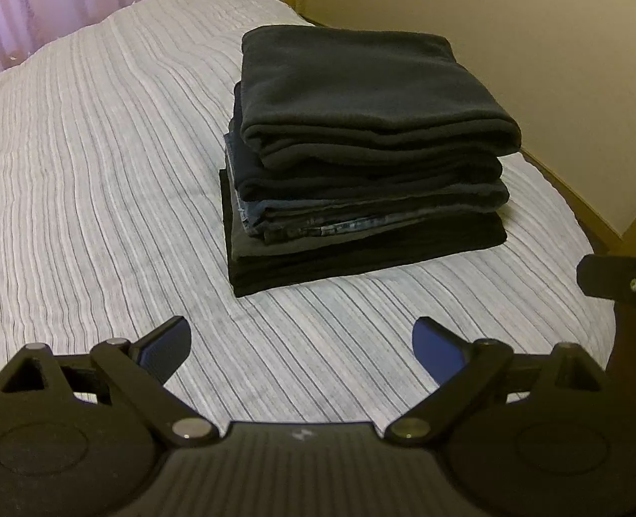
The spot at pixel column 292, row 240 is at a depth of 413 millimeters.
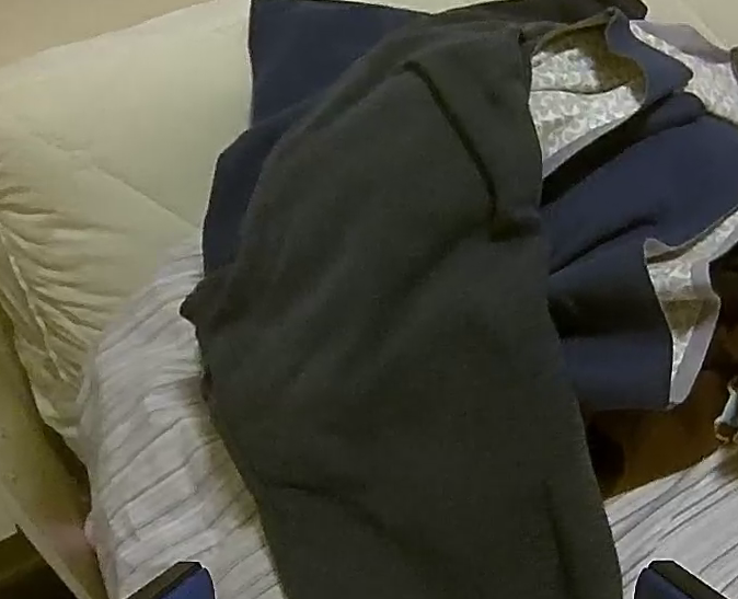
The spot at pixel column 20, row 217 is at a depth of 666 millimeters.
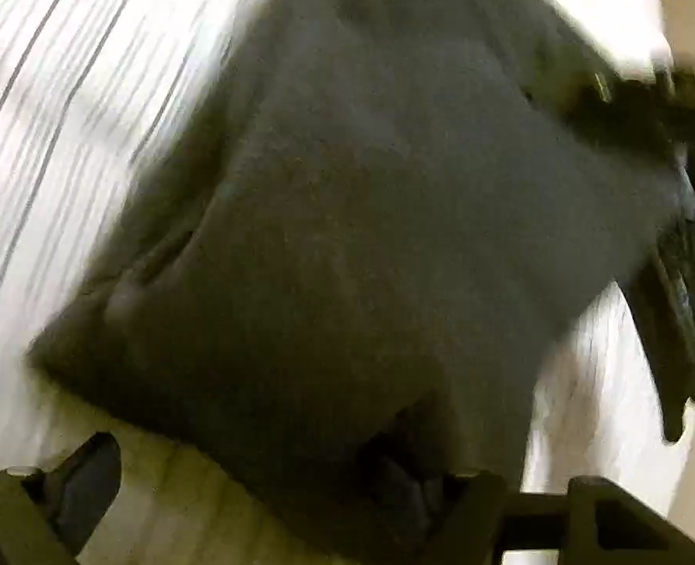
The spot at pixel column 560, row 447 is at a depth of 411 millimeters.
